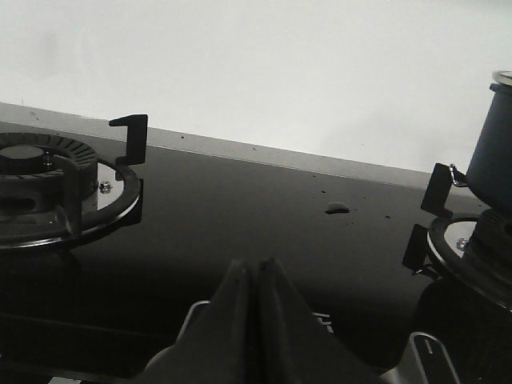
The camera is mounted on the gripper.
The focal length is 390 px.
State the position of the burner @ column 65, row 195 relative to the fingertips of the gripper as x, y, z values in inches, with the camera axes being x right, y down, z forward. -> [-5.0, -0.8, 5.8]
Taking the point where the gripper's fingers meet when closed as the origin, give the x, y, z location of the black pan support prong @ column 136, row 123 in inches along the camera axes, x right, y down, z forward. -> [-4.5, -3.3, 10.3]
